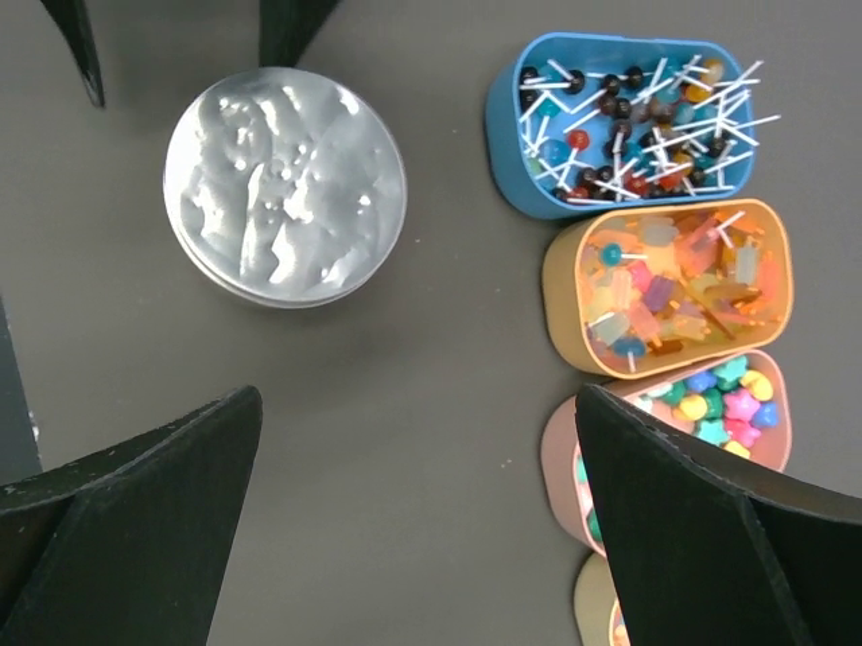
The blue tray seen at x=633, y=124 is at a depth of 358 mm.
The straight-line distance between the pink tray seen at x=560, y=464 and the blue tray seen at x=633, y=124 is 233 mm.
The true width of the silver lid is 83 mm.
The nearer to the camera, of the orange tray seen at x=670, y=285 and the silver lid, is the silver lid.
